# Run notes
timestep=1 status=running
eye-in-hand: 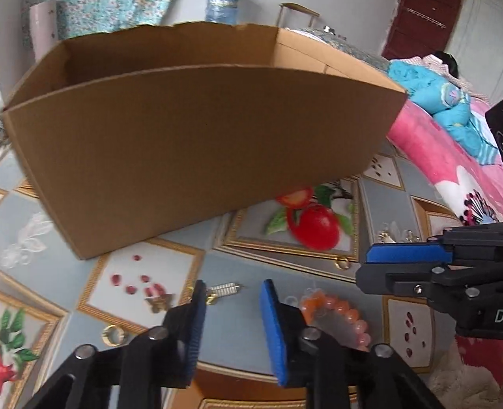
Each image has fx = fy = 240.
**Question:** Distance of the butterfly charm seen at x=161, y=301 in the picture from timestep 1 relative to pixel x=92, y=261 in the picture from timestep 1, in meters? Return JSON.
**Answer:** {"result_m": 0.057}

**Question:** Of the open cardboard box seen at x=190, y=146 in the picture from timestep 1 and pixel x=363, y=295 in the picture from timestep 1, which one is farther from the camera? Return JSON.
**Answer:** {"result": "pixel x=363, y=295 in the picture from timestep 1"}

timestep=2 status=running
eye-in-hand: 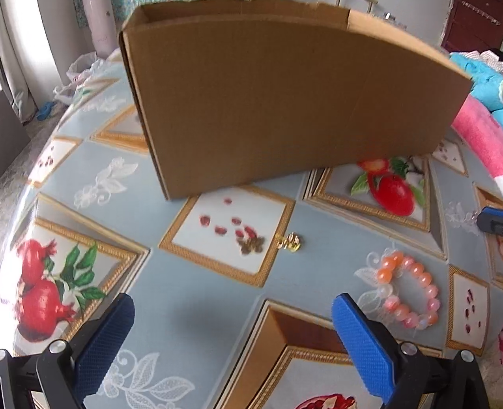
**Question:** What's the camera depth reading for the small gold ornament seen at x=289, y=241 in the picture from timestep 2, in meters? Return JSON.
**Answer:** {"result_m": 0.147}

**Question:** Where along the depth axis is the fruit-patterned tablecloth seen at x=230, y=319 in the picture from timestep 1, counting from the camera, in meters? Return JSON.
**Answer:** {"result_m": 0.130}

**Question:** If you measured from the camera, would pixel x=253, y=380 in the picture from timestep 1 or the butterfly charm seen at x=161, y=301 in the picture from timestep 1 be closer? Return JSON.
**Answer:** {"result": "pixel x=253, y=380 in the picture from timestep 1"}

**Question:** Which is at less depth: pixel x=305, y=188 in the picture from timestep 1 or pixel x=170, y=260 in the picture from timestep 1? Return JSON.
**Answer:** {"result": "pixel x=170, y=260 in the picture from timestep 1"}

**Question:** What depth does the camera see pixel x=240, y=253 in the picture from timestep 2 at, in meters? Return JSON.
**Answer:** {"result_m": 0.140}

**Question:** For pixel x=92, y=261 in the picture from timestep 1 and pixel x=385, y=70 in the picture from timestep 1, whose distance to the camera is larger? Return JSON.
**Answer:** {"result": "pixel x=385, y=70 in the picture from timestep 1"}

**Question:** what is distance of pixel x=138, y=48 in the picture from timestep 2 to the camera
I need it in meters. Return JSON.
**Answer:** {"result_m": 0.075}

